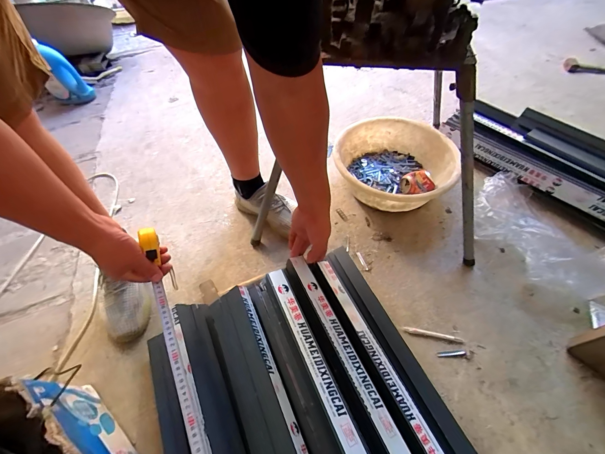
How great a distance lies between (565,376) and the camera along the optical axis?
2.082 feet

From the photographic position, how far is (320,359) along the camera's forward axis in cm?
53.5

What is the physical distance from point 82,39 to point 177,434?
1.958 metres

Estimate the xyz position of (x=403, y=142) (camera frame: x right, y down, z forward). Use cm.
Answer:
(36.2, -30.3, 101.7)

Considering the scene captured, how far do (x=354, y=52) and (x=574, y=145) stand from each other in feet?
2.817

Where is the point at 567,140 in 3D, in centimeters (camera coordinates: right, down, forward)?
(84.8, -27.7, 90.8)

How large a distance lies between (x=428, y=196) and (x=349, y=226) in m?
0.239

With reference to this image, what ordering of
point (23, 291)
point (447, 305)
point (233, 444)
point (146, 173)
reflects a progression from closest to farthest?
point (233, 444) → point (447, 305) → point (23, 291) → point (146, 173)

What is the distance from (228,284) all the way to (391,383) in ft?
1.525

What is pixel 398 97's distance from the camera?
50.15 inches

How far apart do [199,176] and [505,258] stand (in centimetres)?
102.0

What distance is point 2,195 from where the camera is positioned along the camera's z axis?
0.329 m

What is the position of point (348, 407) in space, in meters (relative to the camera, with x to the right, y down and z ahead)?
(0.080, 0.317, 0.499)

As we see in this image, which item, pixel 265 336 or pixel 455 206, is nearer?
pixel 265 336

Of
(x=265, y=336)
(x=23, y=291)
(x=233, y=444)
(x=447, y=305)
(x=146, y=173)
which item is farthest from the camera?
(x=146, y=173)

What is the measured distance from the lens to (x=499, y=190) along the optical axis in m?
0.846

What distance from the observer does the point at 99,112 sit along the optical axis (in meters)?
1.332

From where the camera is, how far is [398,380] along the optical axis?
54.6 centimetres

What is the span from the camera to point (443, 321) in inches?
28.01

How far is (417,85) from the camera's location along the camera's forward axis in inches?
53.09

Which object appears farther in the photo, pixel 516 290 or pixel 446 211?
pixel 446 211

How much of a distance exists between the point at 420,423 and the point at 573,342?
17.84 inches

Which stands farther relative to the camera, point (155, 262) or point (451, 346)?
point (451, 346)
